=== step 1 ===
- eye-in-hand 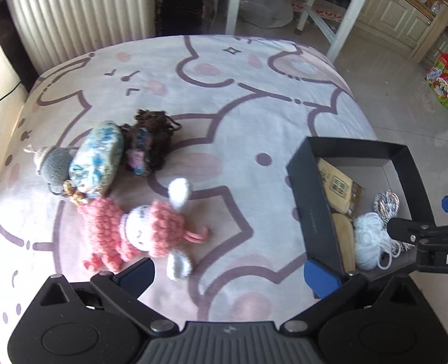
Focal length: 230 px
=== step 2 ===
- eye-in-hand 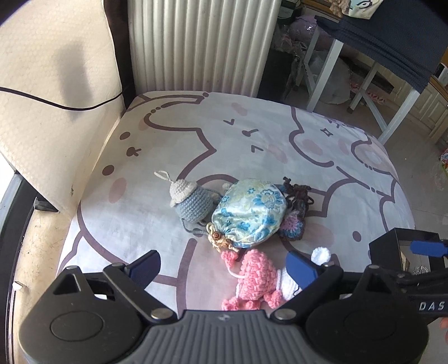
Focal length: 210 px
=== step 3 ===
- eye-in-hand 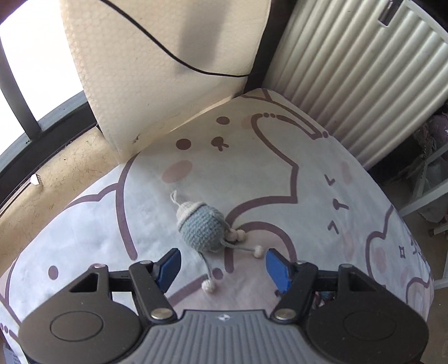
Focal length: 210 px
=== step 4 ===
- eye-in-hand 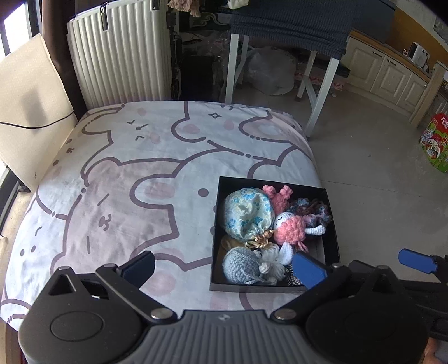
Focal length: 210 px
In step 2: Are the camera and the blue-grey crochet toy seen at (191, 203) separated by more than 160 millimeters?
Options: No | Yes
Yes
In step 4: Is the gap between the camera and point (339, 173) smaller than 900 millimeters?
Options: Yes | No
Yes
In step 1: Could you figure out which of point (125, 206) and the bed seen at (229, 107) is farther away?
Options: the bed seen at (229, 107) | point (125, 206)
the bed seen at (229, 107)
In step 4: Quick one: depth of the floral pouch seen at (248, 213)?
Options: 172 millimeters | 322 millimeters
322 millimeters
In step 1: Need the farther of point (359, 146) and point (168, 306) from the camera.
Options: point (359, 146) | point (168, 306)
point (359, 146)
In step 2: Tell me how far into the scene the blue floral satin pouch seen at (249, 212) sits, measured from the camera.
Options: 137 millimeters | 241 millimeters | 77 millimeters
241 millimeters
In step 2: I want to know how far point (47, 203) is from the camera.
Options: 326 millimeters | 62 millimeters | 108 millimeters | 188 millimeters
326 millimeters
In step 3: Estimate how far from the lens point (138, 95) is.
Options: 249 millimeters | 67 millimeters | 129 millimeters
249 millimeters
